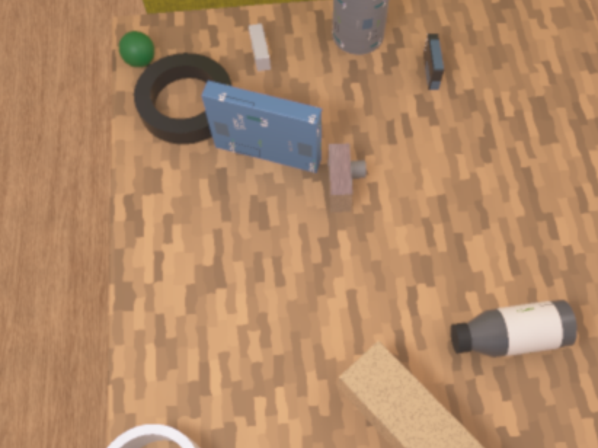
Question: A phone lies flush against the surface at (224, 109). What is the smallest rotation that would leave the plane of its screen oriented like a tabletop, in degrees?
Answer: 90 degrees

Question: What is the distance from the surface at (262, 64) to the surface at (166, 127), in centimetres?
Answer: 14.6 centimeters

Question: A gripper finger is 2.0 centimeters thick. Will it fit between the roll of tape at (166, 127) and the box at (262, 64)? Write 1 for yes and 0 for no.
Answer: 1

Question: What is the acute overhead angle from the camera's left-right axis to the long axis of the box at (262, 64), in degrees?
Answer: 79 degrees

